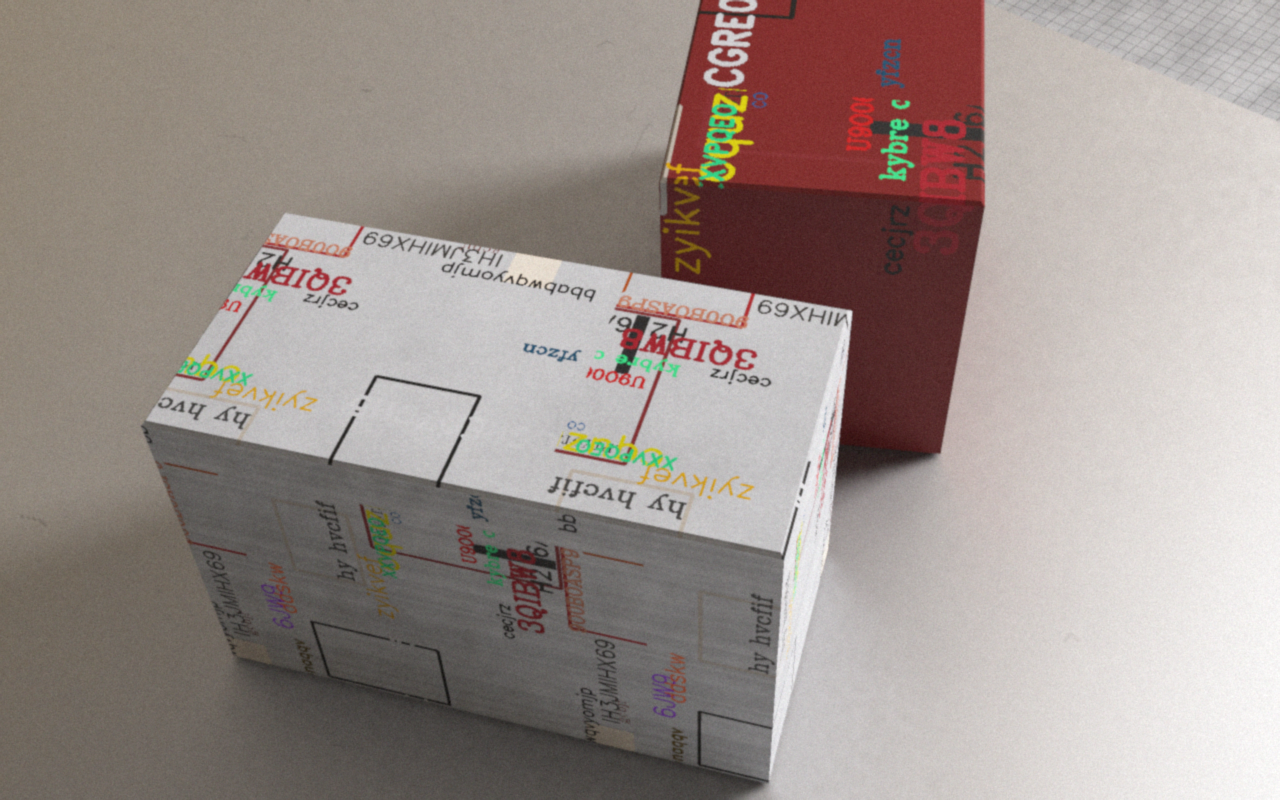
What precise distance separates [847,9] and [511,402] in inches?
5.51

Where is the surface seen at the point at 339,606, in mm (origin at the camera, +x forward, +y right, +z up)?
(300, -59, -41)

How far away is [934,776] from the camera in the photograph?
30.4 cm

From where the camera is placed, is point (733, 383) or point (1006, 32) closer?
point (733, 383)

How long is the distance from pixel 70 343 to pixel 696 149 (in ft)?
0.594

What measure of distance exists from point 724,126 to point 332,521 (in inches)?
4.66

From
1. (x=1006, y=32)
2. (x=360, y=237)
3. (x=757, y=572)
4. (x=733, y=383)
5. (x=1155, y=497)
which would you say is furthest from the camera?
(x=1006, y=32)

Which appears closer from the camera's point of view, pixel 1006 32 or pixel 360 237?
pixel 360 237

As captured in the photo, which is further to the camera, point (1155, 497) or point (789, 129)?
point (1155, 497)

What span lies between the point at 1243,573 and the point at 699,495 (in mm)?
147

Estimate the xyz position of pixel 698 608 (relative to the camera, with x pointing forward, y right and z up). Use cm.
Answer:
(26.6, 1.0, -3.6)

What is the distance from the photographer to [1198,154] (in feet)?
1.427

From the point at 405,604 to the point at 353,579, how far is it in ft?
0.036

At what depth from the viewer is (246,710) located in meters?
0.319

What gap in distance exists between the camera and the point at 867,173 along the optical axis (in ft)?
1.024

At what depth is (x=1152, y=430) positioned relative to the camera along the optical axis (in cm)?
36.5

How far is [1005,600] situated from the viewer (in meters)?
0.333

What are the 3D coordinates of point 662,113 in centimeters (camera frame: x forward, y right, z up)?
(45.5, 0.7, 8.6)

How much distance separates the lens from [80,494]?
36.1 centimetres

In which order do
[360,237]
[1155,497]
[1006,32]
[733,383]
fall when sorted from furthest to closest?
[1006,32], [1155,497], [360,237], [733,383]

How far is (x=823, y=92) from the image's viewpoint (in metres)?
0.331

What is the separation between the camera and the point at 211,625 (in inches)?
13.15

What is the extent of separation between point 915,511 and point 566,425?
0.113 metres
